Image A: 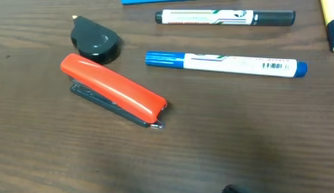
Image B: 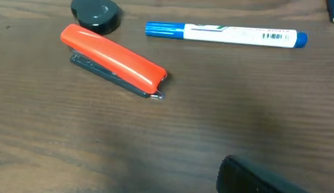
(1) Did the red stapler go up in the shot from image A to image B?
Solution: yes
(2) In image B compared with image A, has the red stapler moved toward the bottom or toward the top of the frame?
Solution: toward the top
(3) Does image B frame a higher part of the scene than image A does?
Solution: no
